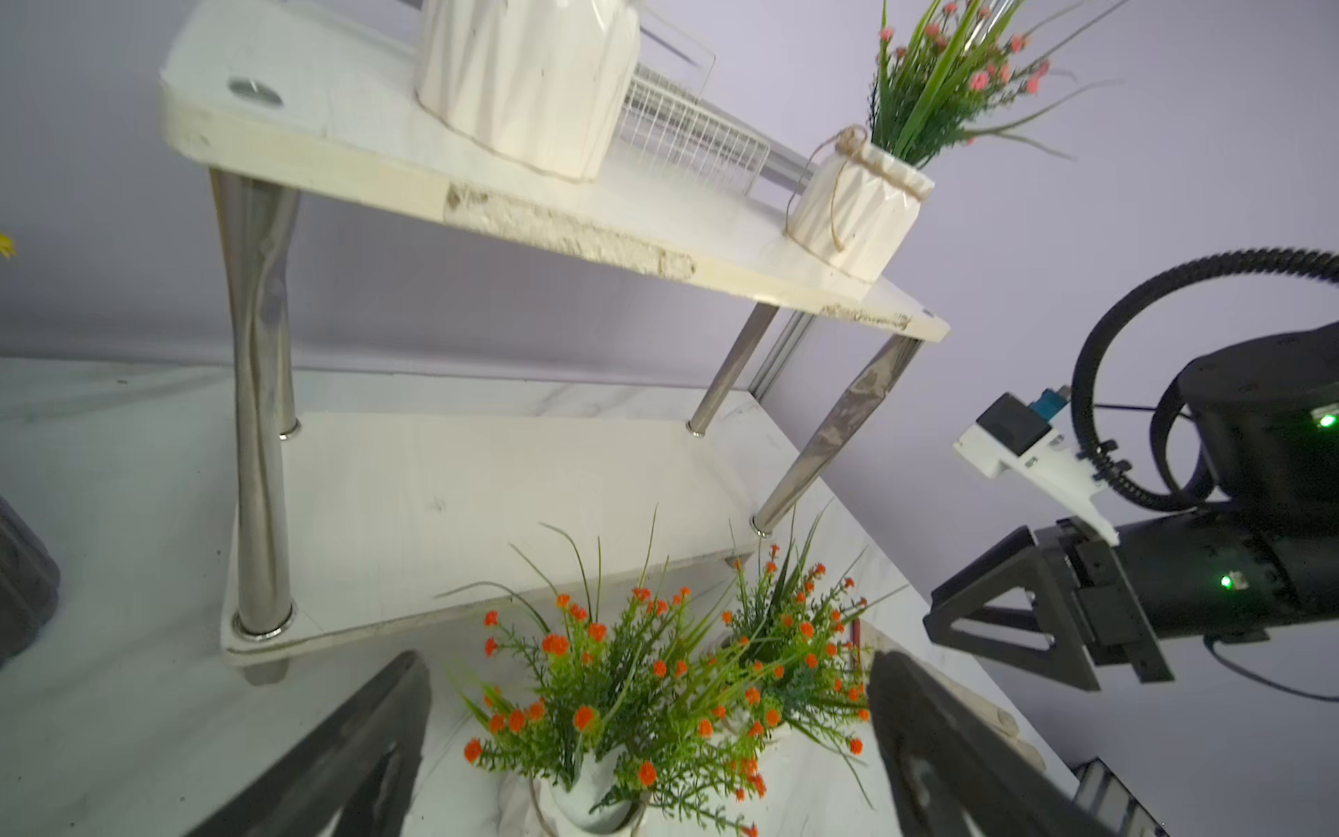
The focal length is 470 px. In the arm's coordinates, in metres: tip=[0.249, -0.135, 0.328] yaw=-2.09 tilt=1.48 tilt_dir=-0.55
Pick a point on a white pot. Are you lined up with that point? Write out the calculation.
White pot: pixel (523, 77)
Spot straight below the gripper: below the picture
Error right in the picture ≈ -0.091 m
Error up in the picture ≈ 0.171 m
Picture right, in the arm's axes = (cos(yaw), sin(yaw)) = (cos(-2.09), sin(-2.09)) = (-0.496, -0.868)
Picture up, in the arm's axes = (-sin(yaw), cos(yaw)) = (0.868, -0.496)
Move = error right · picture right + error up · picture up = -0.091 · (-0.496, -0.868) + 0.171 · (0.868, -0.496) = (0.194, -0.006) m
Goal = tip + move = (0.249, -0.135) + (0.194, -0.006) = (0.443, -0.141) m
Distance to move = √(0.194² + (-0.006)²) = 0.194 m
Lined up (within 0.02 m)? 0.194 ≥ 0.02, so no
